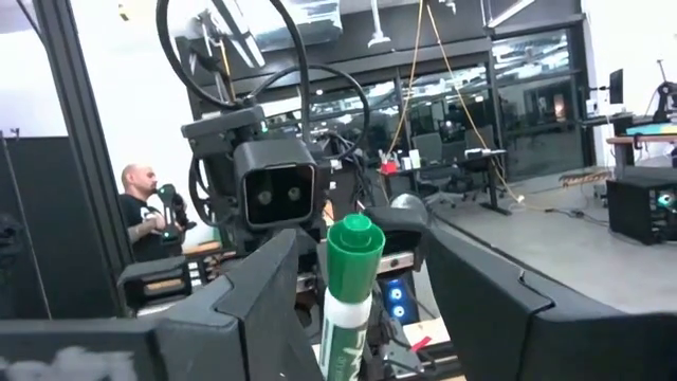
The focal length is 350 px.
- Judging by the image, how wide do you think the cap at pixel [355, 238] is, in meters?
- roughly 0.016m
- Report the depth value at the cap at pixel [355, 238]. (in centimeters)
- roughly 10.2cm
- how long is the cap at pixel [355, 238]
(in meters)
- roughly 0.029m
